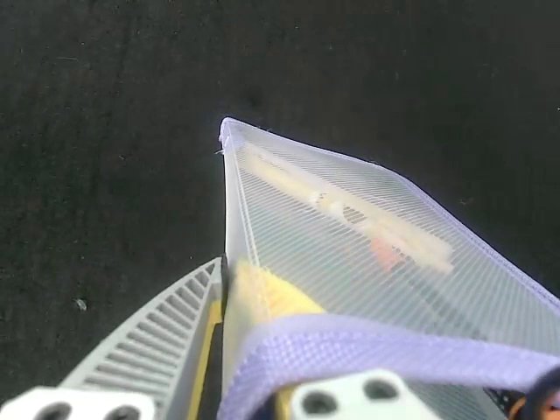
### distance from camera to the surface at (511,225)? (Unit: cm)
Its depth is about 29.8 cm.

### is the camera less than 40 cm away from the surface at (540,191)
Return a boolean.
True

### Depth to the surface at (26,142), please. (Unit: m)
0.248 m or so.

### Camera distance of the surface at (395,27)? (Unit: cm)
Somewhere near 28.1 cm.

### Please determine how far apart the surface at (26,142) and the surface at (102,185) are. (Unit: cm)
About 5.2 cm apart.

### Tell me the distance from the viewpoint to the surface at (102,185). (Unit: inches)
Estimated at 10.0 in.

